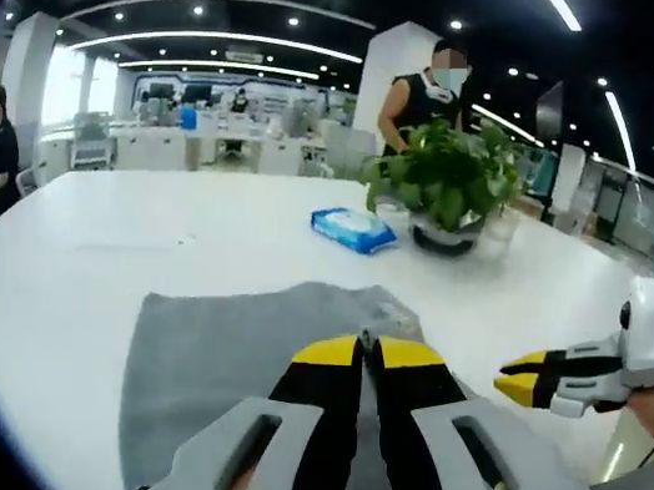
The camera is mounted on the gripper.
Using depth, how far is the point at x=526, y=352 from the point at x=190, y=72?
6.14 metres
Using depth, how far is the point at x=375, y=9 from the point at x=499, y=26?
1.59 metres
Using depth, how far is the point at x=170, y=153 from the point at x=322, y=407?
2.69 metres
